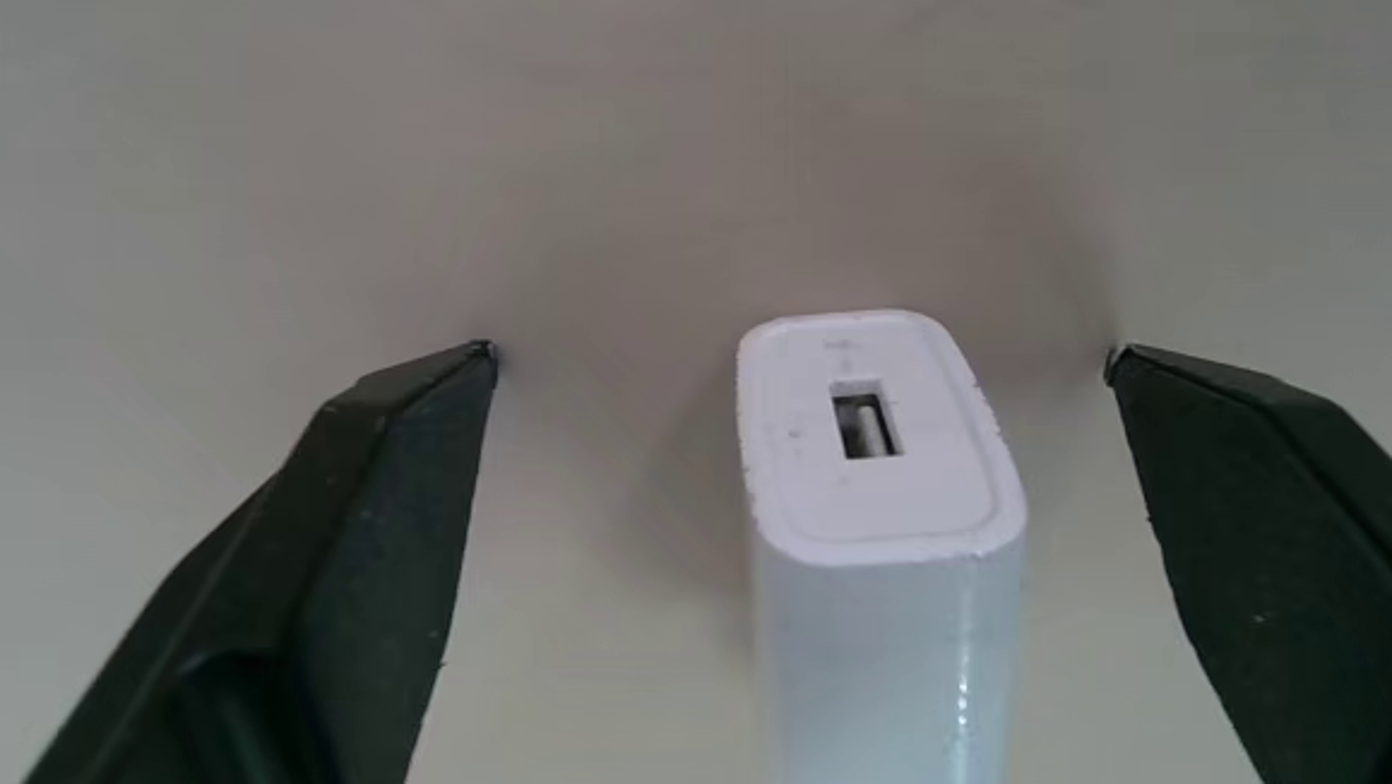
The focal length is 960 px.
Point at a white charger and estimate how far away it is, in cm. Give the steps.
Position in the image: (881, 474)
Edge pixels: (758, 607), (1019, 582)
Span in pixels = √((1019 - 758)² + (607 - 582)²) = 262 px
Physical span ≈ 2.2 cm
Distance = focal length × physical span / span in pixels = 960 × 2.2 / 262 = 8.1 cm
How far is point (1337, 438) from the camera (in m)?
0.073
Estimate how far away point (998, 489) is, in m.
0.078
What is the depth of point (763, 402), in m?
0.089
